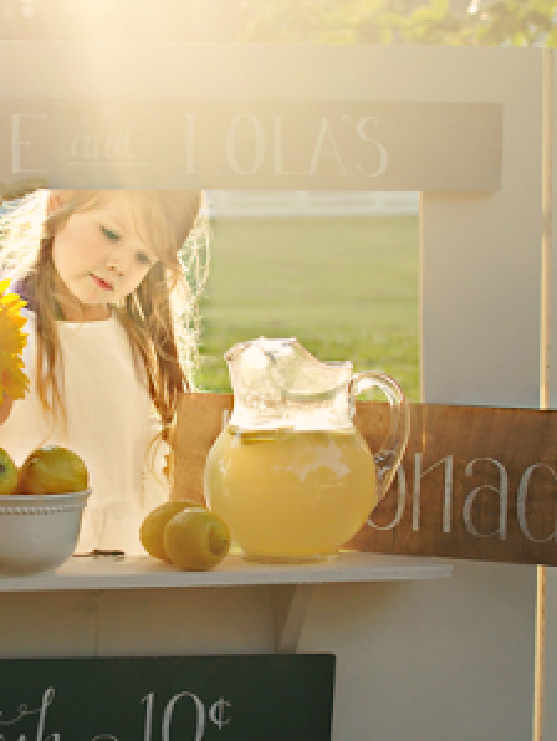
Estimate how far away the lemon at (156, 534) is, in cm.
218.6
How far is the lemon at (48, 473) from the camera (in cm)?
208.2
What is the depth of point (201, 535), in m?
2.090
